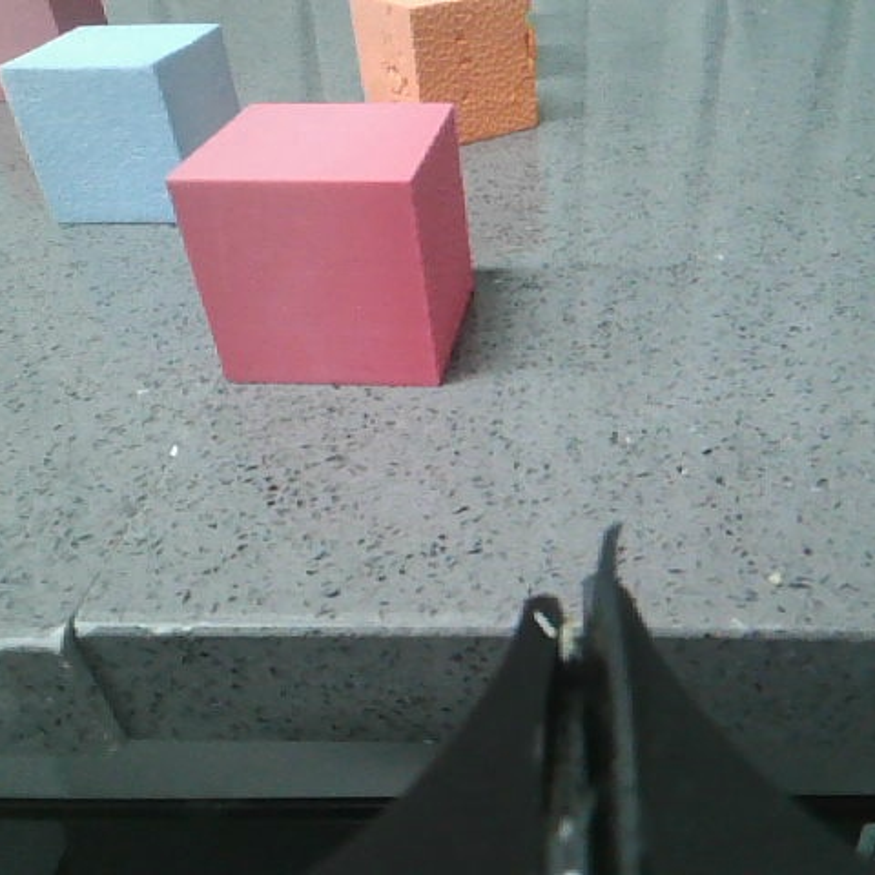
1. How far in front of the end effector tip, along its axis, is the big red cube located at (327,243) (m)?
Approx. 0.131 m
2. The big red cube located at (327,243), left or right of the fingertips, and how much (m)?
Left 0.064 m
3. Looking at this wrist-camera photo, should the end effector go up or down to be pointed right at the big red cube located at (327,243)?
Up
